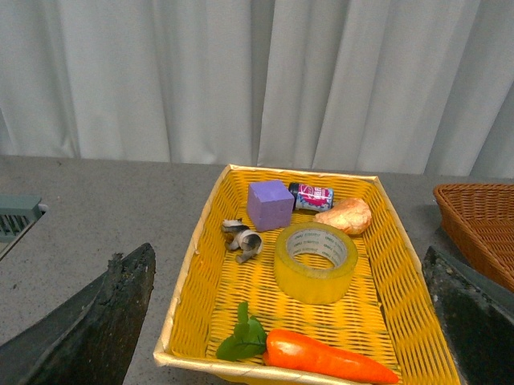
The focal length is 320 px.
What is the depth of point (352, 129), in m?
0.671
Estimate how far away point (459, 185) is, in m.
0.569
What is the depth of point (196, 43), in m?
0.595
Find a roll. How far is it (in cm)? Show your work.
Pixel: (315, 286)
Edge pixels: (275, 252), (352, 274)
Apparent size = √((352 - 275)² + (274 - 252)²) = 80 px
True size ≈ 9.9 cm
Depth = focal length × true size / apparent size = 320 × 9.9 / 80 = 39.6 cm
